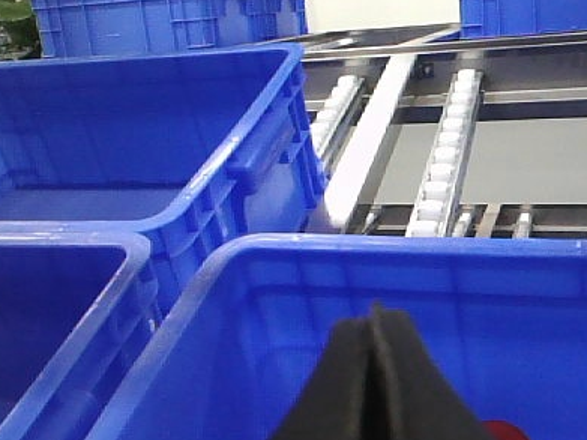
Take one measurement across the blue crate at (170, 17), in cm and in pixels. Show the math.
Actual size ≈ 71.0 cm
Edges: (40, 27), (303, 7)
Size in pixels = √((303 - 40)² + (27 - 7)²) = 264 px
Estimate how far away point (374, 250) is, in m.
0.428
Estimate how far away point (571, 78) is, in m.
1.061
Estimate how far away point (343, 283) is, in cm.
44.5
